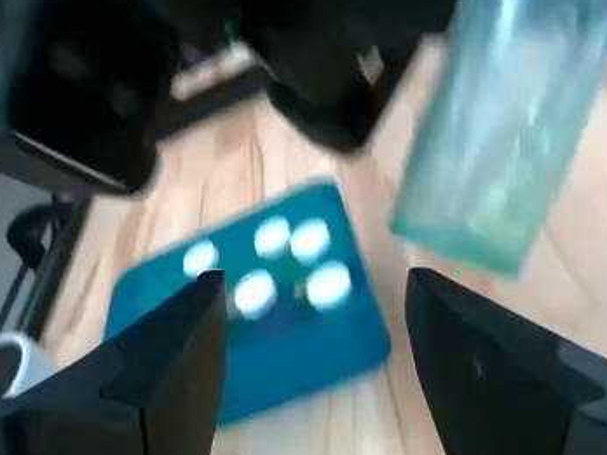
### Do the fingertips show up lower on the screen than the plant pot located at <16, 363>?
No.

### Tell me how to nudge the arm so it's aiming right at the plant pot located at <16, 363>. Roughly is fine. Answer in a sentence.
Adjust 20 centimetres left and 20 centimetres down.

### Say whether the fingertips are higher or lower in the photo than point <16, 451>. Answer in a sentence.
The fingertips are higher in the photo.

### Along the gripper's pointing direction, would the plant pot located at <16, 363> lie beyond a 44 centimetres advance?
No.

